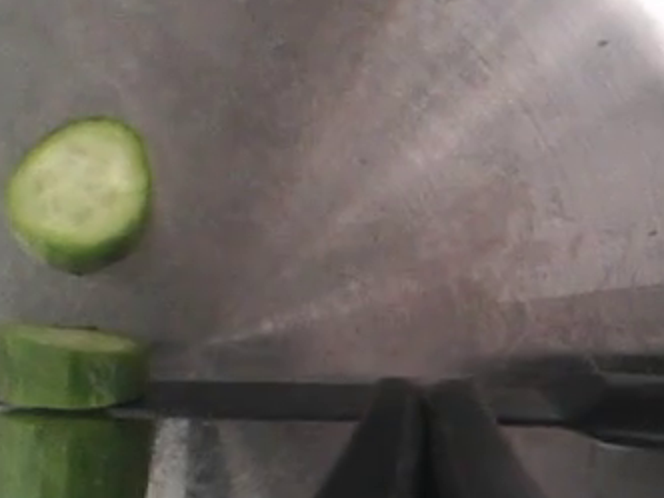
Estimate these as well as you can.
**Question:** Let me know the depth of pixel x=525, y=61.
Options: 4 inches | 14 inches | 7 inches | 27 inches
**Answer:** 7 inches

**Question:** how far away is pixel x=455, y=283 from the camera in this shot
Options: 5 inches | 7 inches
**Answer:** 7 inches

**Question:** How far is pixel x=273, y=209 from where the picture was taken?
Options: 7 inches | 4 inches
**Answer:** 7 inches

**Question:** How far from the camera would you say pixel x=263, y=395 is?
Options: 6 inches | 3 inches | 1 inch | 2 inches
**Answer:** 6 inches

